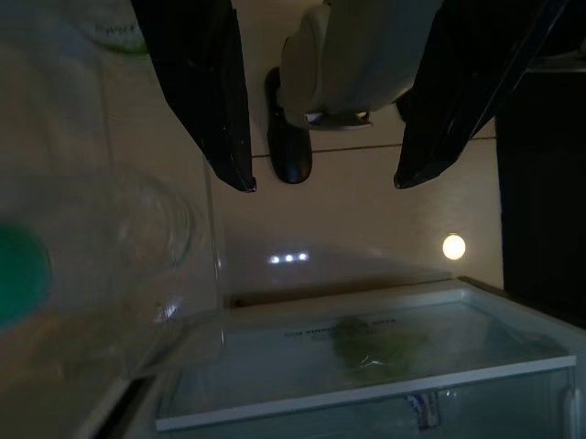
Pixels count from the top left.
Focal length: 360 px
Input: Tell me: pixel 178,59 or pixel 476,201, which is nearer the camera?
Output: Pixel 178,59.
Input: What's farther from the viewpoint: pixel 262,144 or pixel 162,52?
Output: Pixel 262,144.
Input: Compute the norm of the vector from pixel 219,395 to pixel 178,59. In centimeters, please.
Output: 36.9 cm.
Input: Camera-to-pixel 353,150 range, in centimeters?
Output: 65.1 cm.
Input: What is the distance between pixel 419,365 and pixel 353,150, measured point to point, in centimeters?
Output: 38.7 cm.
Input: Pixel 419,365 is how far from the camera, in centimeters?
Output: 39.9 cm.
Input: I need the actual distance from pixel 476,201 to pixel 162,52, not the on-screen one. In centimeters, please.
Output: 72.5 cm.
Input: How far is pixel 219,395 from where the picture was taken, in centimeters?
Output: 36.8 cm.
